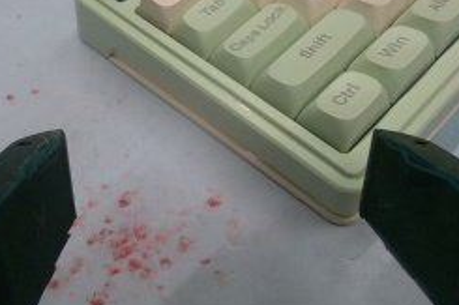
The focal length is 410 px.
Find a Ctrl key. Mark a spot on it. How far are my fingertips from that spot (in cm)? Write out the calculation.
Where the fingertips would meet: pixel (215, 164), depth ≈ 10.8 cm
Ctrl key: pixel (349, 105), depth ≈ 11.5 cm
Ahead = object depth − fingertip depth = 11.5 − 10.8 = 0.7 cm
Right of the fingertips ≈ 3.8 cm
Down from the fingertips ≈ -1.7 cm
Straight-line distance = √(ahead² + right² + down²) = √(0.7² + 3.8² + (-1.7)²) = 4.2 cm
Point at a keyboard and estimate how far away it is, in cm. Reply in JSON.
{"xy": [306, 51], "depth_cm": 12.6}
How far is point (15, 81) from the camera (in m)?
0.189
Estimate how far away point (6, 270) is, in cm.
7.2
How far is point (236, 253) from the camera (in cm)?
13.0
